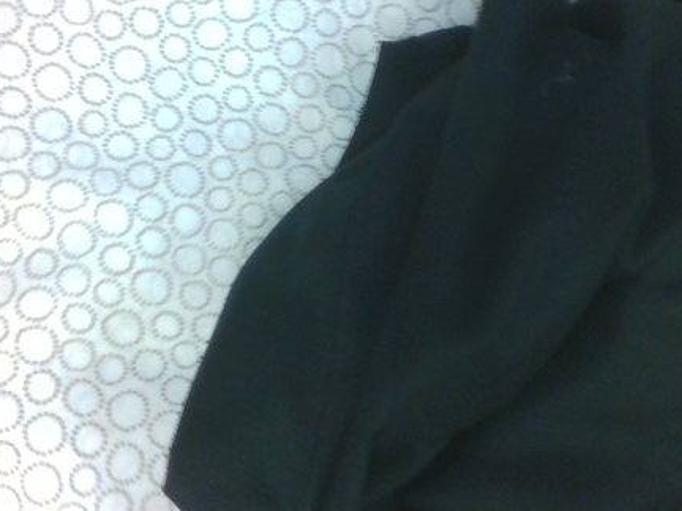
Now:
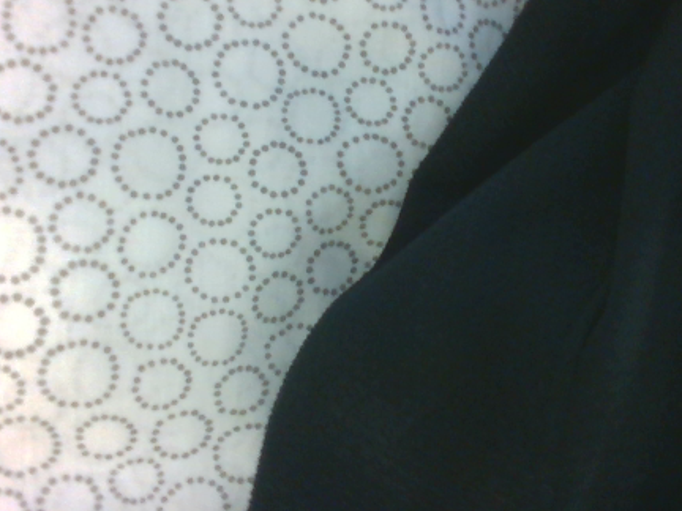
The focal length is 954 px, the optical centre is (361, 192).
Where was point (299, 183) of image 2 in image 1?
[264, 189]
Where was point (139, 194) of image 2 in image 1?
[179, 196]
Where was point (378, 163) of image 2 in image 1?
[308, 178]
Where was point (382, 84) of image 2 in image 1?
[310, 138]
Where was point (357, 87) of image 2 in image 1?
[296, 141]
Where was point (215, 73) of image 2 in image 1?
[219, 133]
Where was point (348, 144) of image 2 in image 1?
[290, 169]
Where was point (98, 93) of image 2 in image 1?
[160, 145]
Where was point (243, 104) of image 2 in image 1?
[234, 149]
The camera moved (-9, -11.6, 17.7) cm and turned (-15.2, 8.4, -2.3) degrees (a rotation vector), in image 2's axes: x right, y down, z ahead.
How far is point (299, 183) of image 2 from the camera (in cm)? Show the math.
In image 1: (264, 189)
Lens distortion: small
Corrected for the turn = (264, 189) rotated by (15.2, -8.4, 2.3) degrees = (118, -82)
Parallax in y = -82 − 183 = -265 px
Pixels from centre = -82 − 192 = -274 px
Depth = (focal length × move down − pixels from centre × move ahead) / parallax = (954 × (-11.6) − (-274) × 17.7) / (-265) = (-11066.4 − (-4849.8)) / (-265) = -6216.6 / (-265) = 23.5 cm
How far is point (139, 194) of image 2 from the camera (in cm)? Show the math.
In image 1: (179, 196)
Lens distortion: small
Corrected for the turn = (179, 196) rotated by (15.2, -8.4, 2.3) degrees = (24, -80)
Parallax in y = -80 − 194 = -274 px
Pixels from centre = -80 − 192 = -272 px
Depth = (focal length × move down − pixels from centre × move ahead) / parallax = (954 × (-11.6) − (-272) × 17.7) / (-274) = (-11066.4 − (-4814.4)) / (-274) = -6252 / (-274) = 22.8 cm
